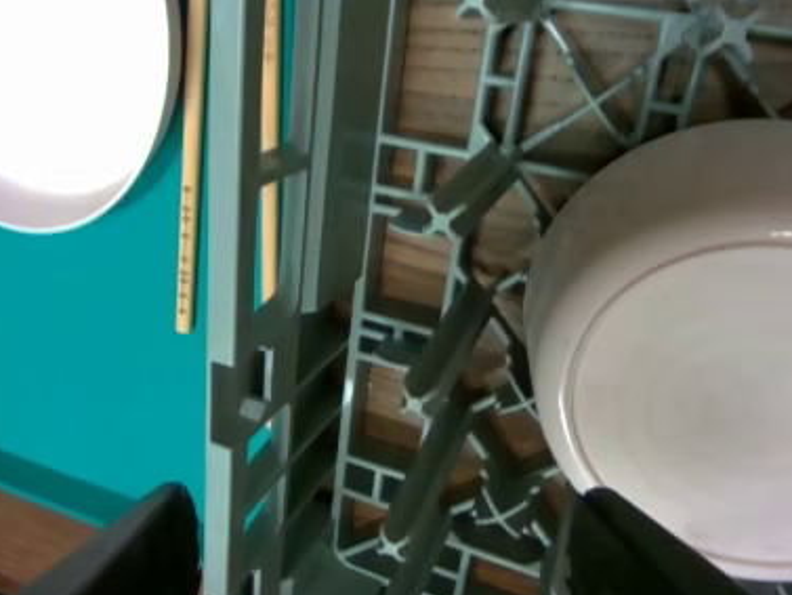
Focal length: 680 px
Facing the same way as the lens, would the tray at <32, 368> be off to your left or right? left
If you pull the bowl at <774, 358> toward the centre of the photo, on which side of it are you, left or right? left
